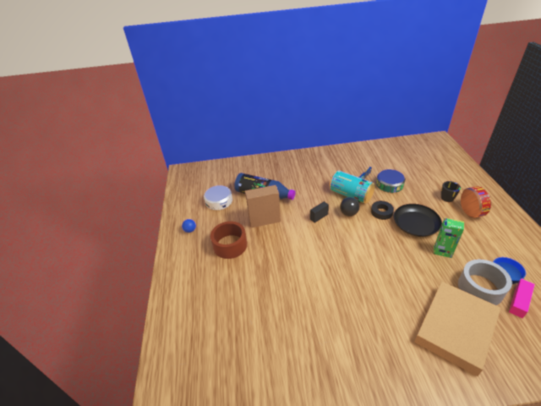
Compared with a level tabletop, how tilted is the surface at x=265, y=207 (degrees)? 90°
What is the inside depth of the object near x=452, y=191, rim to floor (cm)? 4.4cm
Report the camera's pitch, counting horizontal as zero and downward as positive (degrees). 41°
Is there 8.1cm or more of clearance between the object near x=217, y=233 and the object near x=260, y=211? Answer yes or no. no
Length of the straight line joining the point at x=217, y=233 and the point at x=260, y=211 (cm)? 13.3cm
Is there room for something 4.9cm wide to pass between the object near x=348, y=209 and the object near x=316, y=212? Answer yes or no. no
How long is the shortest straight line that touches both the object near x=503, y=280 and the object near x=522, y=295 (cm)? 1.7cm
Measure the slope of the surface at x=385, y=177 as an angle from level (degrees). 2°
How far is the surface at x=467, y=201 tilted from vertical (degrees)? 0°
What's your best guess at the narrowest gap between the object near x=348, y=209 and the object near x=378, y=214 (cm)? 3.6cm
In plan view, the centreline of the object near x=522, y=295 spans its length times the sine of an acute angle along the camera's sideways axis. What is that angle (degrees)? 40°
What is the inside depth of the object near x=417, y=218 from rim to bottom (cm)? 1.7cm
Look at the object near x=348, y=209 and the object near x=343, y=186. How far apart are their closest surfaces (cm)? 1.8cm
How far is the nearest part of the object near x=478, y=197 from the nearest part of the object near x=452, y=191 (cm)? 0.9cm
